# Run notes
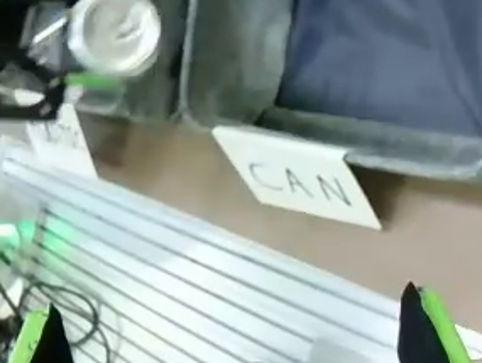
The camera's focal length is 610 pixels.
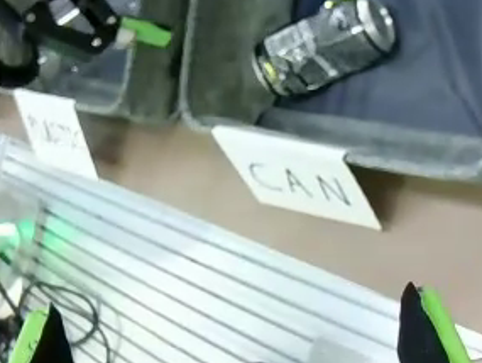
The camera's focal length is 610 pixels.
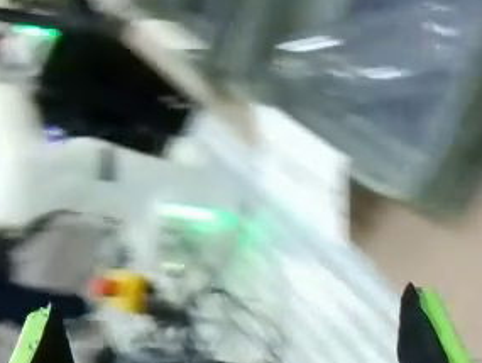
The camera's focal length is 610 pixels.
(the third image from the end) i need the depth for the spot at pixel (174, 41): 61.0cm.
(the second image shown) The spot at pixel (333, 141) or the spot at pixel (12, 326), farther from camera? The spot at pixel (12, 326).
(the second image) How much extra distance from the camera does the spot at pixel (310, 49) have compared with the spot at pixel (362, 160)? 8.1cm.
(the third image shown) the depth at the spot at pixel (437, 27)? 55.7cm.
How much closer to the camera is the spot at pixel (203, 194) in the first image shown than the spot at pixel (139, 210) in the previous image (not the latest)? 25.4cm.
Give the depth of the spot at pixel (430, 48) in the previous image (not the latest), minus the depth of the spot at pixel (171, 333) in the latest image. -53.3cm.
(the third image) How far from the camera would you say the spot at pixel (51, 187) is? 87.2cm.
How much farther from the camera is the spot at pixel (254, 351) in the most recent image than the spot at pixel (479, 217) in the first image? 42.0cm.
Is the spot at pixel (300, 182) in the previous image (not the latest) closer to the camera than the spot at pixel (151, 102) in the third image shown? Yes.
